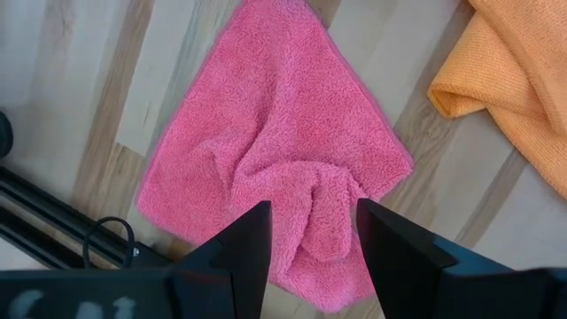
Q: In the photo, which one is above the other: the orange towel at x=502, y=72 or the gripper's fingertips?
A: the orange towel at x=502, y=72
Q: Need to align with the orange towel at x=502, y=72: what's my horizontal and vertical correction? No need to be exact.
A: 14 centimetres to the right and 5 centimetres up
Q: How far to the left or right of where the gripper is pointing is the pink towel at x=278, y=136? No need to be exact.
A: 2 centimetres to the left
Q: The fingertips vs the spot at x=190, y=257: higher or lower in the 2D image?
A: higher
